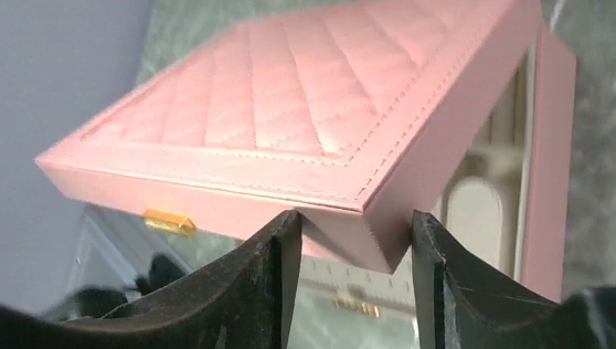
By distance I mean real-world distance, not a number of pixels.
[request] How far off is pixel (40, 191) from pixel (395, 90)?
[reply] They're about 63.7 centimetres apart.
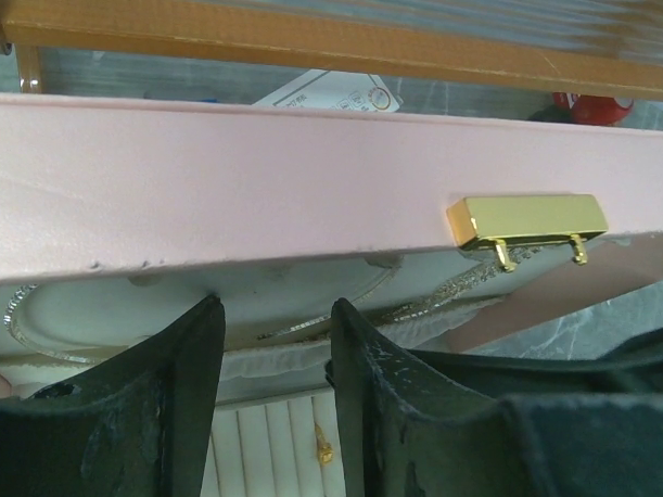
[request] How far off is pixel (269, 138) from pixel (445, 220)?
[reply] They're about 3.1 centimetres apart.
